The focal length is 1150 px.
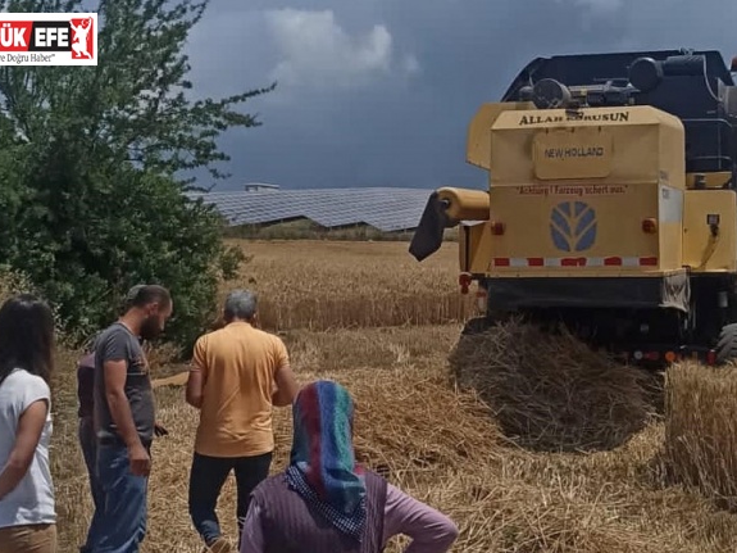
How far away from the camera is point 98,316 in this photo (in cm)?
1545

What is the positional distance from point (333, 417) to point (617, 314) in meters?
6.99

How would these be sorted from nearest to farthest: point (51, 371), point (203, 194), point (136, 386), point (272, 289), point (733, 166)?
point (51, 371) < point (136, 386) < point (733, 166) < point (203, 194) < point (272, 289)

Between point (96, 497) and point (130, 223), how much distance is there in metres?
10.4

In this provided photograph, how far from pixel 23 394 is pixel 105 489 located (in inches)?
63.6

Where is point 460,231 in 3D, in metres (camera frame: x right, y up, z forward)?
(0.79, 0.38, 9.84)

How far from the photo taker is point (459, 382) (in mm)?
9332

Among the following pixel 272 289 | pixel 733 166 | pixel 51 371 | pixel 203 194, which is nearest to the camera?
pixel 51 371

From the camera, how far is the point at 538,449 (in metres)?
8.77

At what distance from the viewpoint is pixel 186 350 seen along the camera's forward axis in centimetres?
1730

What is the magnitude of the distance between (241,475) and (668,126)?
15.6 feet

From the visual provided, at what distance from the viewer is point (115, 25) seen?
1603 cm

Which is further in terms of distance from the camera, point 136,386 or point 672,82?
point 672,82

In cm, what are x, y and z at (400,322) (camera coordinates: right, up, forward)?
(63, -90, 2256)

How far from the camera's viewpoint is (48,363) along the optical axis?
175 inches

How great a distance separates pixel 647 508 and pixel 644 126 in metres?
3.15

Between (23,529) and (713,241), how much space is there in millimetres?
6838

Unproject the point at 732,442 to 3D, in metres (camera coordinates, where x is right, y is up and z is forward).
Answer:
(2.31, -1.05, 7.29)

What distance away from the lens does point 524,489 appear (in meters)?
6.43

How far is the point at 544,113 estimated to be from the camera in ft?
29.9

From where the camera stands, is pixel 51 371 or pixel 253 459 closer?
pixel 51 371

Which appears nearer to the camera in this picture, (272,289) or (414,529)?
(414,529)

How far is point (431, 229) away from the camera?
9.76 meters
